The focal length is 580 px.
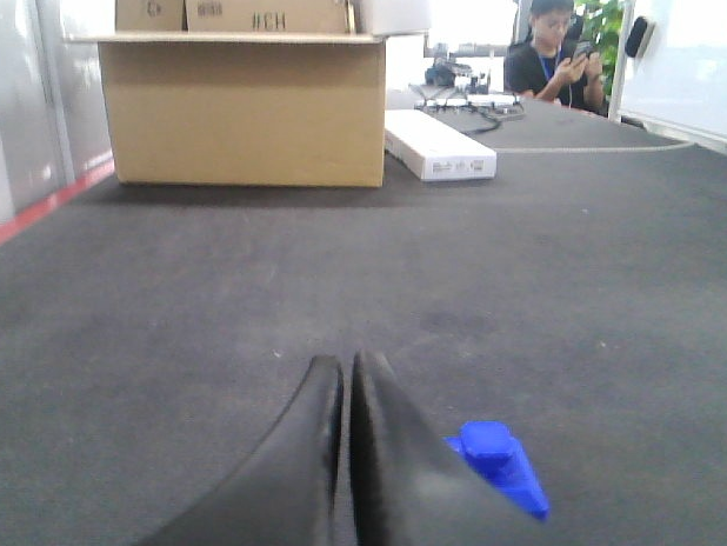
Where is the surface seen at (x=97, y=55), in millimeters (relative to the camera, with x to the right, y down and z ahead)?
(-542, -442, 1163)

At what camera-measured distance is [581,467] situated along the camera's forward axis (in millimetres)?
373

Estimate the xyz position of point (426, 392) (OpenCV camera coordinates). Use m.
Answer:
(0.047, 0.089, 0.441)

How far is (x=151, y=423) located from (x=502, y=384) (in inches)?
10.13

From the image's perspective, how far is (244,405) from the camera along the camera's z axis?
16.57 inches

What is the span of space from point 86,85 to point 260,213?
0.548 metres

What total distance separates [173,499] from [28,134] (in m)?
0.801

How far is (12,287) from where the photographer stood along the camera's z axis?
0.602 meters

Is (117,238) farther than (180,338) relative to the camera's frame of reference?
Yes

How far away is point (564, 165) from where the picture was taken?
117.5 cm

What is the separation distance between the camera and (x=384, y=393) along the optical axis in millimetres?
101

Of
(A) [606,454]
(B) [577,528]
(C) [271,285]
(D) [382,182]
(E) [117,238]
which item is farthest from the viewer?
(D) [382,182]

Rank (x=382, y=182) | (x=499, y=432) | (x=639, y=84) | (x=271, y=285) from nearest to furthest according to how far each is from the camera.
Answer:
(x=499, y=432) → (x=271, y=285) → (x=382, y=182) → (x=639, y=84)

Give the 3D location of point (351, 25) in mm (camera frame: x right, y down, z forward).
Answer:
(-19, -381, 883)

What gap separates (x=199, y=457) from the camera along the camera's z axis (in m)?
0.373

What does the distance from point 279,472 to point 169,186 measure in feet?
3.184

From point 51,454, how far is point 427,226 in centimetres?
55.1

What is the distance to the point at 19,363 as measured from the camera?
1.538ft

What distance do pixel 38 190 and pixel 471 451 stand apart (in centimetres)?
93.2

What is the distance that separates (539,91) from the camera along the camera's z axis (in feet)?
9.107

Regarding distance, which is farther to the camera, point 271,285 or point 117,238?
point 117,238

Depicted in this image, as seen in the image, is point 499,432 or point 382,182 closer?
point 499,432

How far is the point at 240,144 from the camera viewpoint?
3.122ft
